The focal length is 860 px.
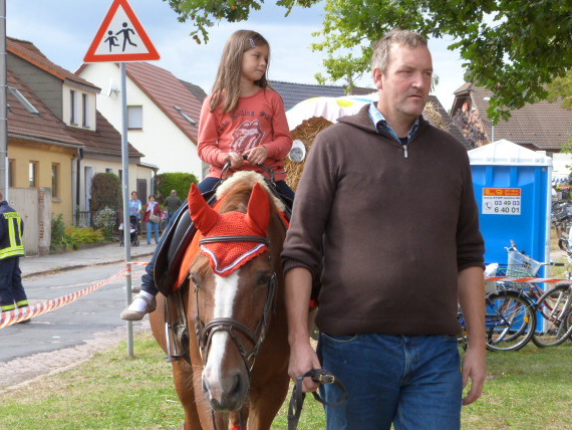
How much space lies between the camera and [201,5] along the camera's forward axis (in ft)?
22.2

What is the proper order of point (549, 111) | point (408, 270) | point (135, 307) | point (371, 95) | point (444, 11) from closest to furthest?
point (408, 270)
point (135, 307)
point (444, 11)
point (371, 95)
point (549, 111)

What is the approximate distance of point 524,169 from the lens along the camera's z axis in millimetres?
12081

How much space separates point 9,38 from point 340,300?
3880cm

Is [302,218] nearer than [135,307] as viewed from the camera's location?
Yes

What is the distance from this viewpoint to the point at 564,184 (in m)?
57.1

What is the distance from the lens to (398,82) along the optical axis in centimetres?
334

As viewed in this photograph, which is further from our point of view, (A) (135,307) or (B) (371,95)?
(B) (371,95)

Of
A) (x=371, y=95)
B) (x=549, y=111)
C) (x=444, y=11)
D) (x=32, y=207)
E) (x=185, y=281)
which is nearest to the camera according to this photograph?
(x=185, y=281)

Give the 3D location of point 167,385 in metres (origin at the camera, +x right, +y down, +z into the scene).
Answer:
(-1.16, 1.66, 8.39)

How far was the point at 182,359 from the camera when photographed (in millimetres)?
4586

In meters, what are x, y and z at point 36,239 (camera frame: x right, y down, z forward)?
(-8.04, 0.79, 27.74)

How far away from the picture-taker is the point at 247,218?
3.66 m

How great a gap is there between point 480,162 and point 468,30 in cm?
433

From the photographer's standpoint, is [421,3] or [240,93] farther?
[421,3]

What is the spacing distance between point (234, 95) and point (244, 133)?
217mm

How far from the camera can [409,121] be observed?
3.40 m

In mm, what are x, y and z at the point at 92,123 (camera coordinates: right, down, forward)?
(-9051, -4302, 40370)

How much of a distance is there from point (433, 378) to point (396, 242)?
1.74 ft

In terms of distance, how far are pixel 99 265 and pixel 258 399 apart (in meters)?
22.0

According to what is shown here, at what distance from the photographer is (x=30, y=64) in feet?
120

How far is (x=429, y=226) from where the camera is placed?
10.7ft

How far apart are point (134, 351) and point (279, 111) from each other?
21.3ft
